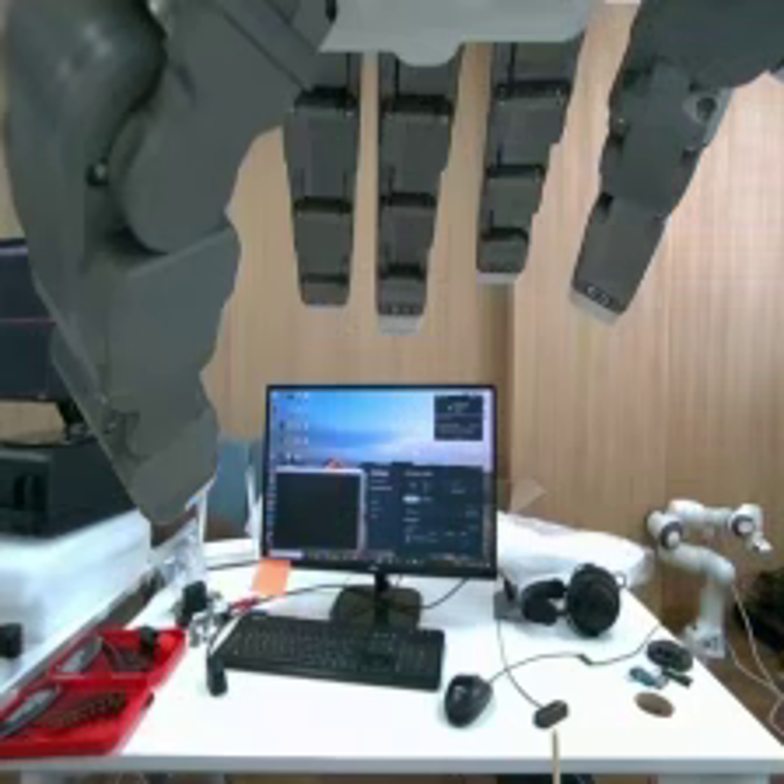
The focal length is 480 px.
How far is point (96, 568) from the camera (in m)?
1.131
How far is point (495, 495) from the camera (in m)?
1.050
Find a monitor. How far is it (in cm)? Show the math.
Pixel: (383, 484)
Edge pixels: (267, 500), (495, 500)
Size in the image = 495 - 267 = 228 px
True size ≈ 52.1 cm
Distance = focal length × true size / size in the image = 480 × 52.1 / 228 = 109.7 cm
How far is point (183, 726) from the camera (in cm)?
75.6
